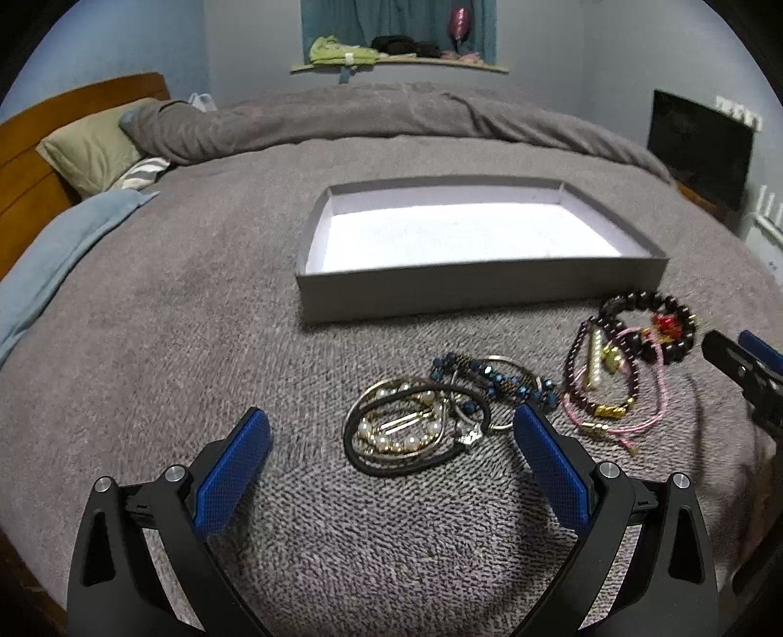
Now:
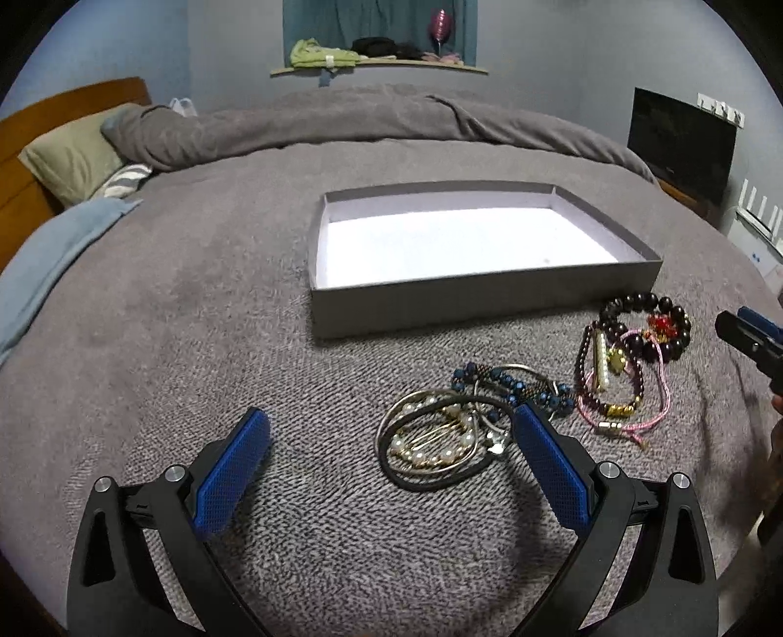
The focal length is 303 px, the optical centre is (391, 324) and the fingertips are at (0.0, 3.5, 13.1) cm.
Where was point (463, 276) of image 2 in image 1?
[455, 264]
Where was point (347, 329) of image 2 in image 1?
[334, 315]
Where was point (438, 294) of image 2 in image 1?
[427, 282]
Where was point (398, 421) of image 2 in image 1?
[368, 405]
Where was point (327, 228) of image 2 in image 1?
[330, 220]
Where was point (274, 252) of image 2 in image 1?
[276, 242]
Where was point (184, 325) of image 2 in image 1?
[187, 309]
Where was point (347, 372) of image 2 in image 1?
[326, 355]
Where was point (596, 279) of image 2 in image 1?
[597, 273]
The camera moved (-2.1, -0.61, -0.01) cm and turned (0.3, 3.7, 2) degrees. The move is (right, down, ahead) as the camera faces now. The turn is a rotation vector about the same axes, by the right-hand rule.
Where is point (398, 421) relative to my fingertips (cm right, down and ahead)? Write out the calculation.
Same point in image 1: (368, 405)
Lens distortion: small
With the camera's turn undone = (368, 405) rotated by (-0.3, -3.7, -2) degrees = (351, 408)
Parallax in x = 351 - 398 = -47 px
Pixels from centre = 351 - 391 = -40 px
Depth = (focal length * move right - pixels from centre * move ahead) / parallax = (303 * (-2.1) - (-40) * (-0.01)) / (-47) = (-636.3 - 0.4) / (-47) = -636.7 / (-47) = 13.5 cm
Right of the camera ≈ 0.3 cm
Down from the camera ≈ 4.5 cm
From the fingertips = (right, down, depth) - fingertips = (0.3, 4.5, 13.5) - (0.0, 3.5, 13.1) = (0.3, 1.0, 0.4) cm
Between the fingers? maybe
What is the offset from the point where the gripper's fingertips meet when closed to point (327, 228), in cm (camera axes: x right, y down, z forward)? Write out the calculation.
Same point in image 1: (330, 220)
Lens distortion: small
With the camera's turn undone = (330, 220) rotated by (-0.3, -3.7, -2) degrees = (306, 223)
Parallax in x = 306 - 327 = -21 px
Pixels from centre = 306 - 391 = -85 px
Depth = (focal length * move right - pixels from centre * move ahead) / parallax = (303 * (-2.1) - (-85) * (-0.01)) / (-21) = (-636.3 - 0.85) / (-21) = -637.15 / (-21) = 30.3 cm
Right of the camera ≈ -6.7 cm
Down from the camera ≈ -10.1 cm
From the fingertips = (right, down, depth) - fingertips = (-6.7, -10.1, 30.3) - (0.0, 3.5, 13.1) = (-6.7, -13.6, 17.2) cm
Between the fingers? no
